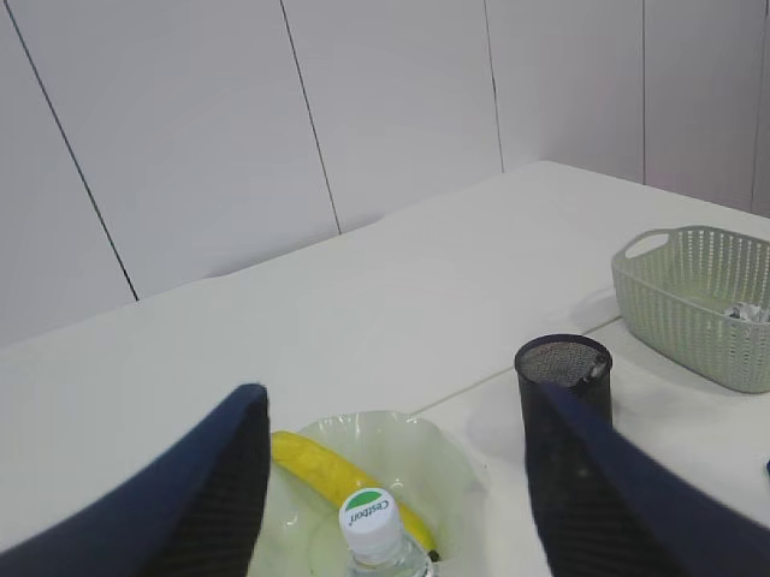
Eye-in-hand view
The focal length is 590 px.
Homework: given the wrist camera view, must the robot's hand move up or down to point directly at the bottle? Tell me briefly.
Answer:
The gripper, to aim squarely at the bottle, must move in the image down.
